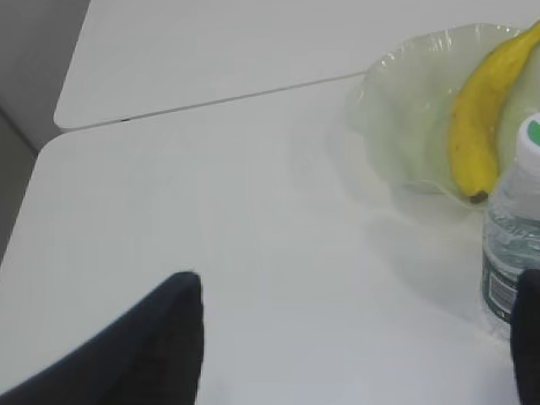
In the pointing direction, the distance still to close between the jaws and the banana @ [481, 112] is 366 millimeters.
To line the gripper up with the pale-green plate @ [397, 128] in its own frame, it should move 43 millimeters to the right and 87 millimeters down.
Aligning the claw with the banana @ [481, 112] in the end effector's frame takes 111 millimeters to the right and 61 millimeters down.
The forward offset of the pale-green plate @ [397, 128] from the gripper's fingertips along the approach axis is 400 millimeters.
